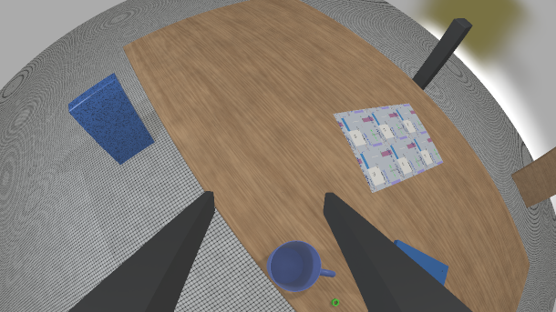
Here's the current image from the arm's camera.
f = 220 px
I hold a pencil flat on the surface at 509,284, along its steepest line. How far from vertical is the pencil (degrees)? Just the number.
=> 90
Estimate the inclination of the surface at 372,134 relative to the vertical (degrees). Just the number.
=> 90
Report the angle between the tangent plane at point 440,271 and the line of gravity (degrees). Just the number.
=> 90
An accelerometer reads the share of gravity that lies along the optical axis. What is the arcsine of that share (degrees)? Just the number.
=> 61
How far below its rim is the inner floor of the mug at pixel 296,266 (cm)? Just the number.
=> 8.7
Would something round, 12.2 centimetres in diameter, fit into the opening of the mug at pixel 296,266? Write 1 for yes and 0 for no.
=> 0
